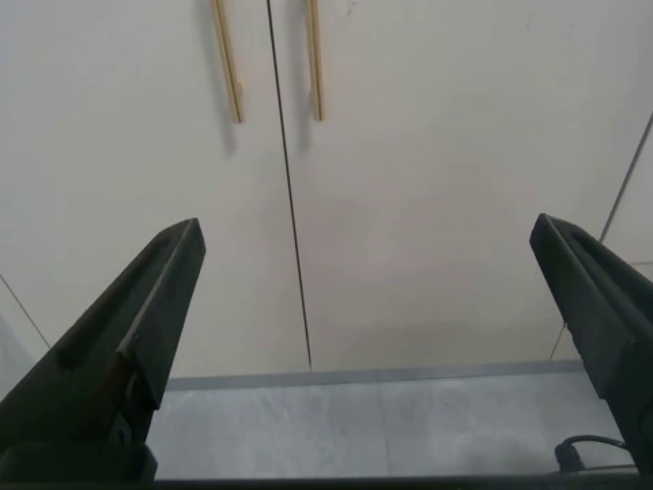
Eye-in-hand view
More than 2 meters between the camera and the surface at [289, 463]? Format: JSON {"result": false}
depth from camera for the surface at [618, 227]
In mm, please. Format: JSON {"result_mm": 554}
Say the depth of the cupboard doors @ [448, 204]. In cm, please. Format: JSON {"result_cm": 52.9}
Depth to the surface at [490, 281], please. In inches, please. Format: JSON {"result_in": 24.0}
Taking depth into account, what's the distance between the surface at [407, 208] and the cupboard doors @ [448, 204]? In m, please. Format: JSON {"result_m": 0.048}
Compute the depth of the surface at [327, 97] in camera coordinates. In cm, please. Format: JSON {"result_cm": 44.7}
